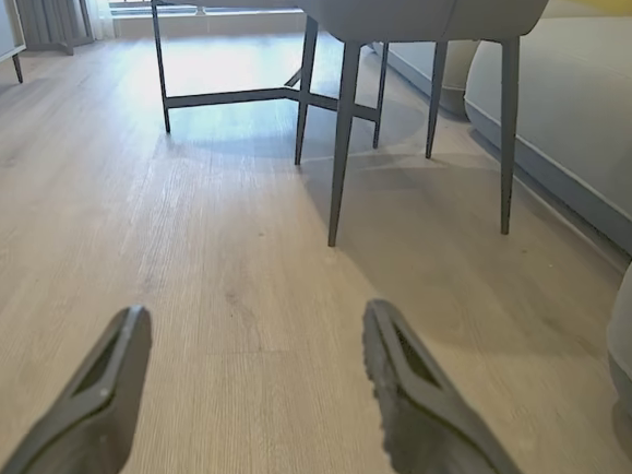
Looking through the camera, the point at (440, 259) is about 112cm away.
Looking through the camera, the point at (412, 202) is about 135cm away.
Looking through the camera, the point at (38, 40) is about 301cm away.
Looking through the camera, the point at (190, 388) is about 80cm away.
